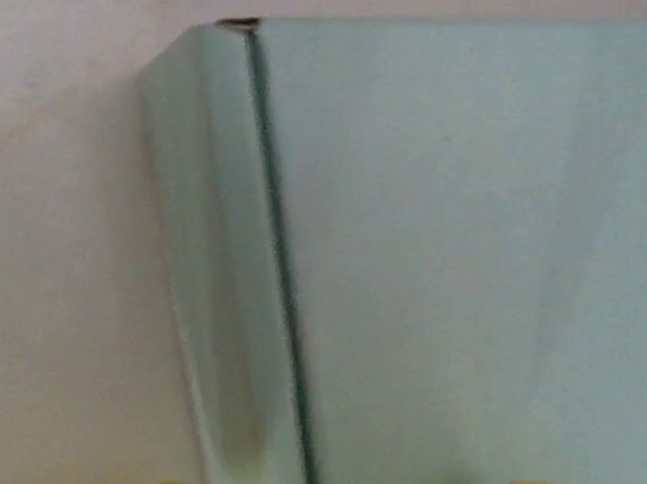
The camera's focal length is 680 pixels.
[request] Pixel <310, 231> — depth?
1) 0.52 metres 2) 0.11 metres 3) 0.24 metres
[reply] 2
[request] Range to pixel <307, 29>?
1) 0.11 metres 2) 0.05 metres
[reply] 1
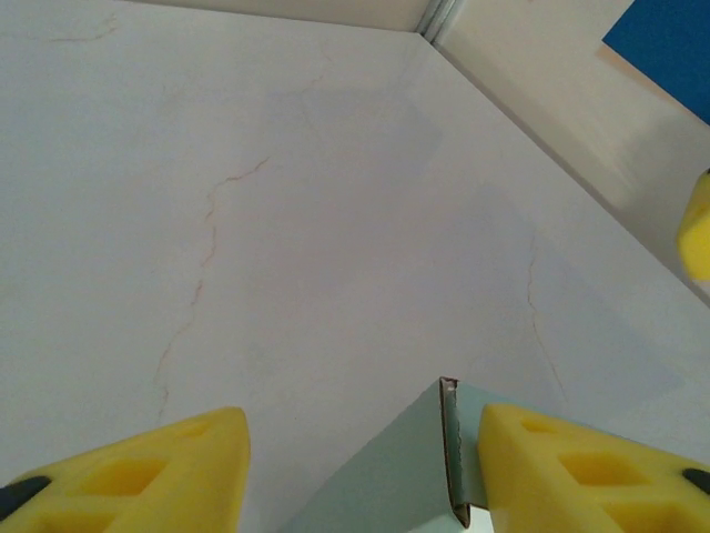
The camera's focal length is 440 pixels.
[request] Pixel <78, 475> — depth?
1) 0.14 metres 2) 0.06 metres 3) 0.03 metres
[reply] 2
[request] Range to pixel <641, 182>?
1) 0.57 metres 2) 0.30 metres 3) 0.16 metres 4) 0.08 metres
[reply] 1
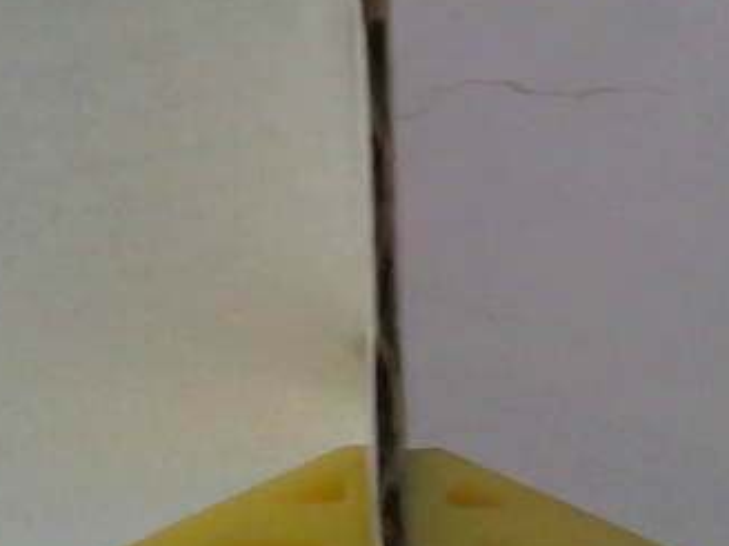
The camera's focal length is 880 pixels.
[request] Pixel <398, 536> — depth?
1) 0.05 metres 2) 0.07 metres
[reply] 2
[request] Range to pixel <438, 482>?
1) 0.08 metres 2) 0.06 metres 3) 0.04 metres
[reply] 1
